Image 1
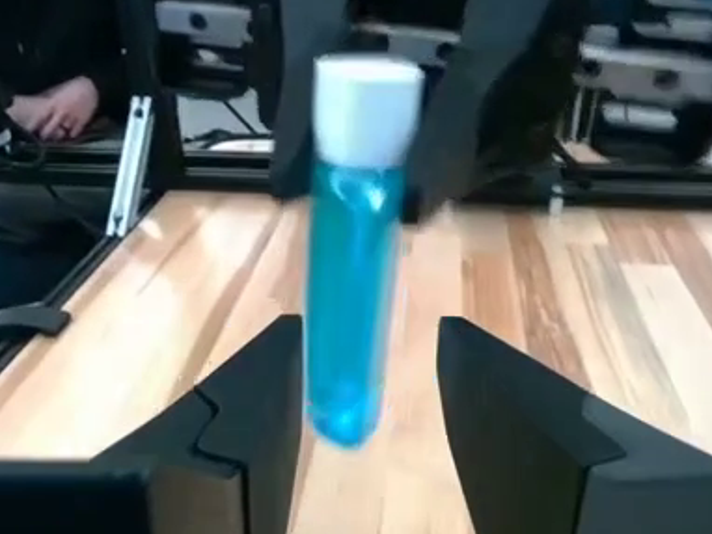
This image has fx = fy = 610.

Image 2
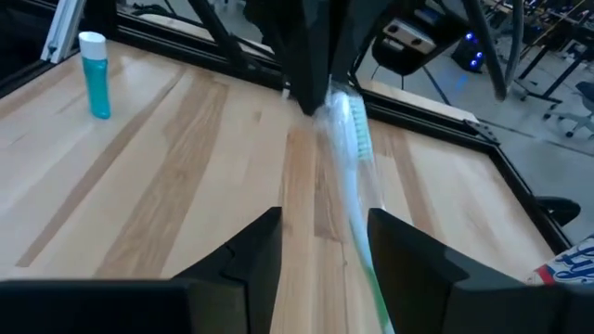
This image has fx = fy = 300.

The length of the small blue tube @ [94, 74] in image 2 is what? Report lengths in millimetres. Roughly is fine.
About 95 millimeters
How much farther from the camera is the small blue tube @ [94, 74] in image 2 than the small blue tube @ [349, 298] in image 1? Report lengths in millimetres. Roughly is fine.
187 millimeters
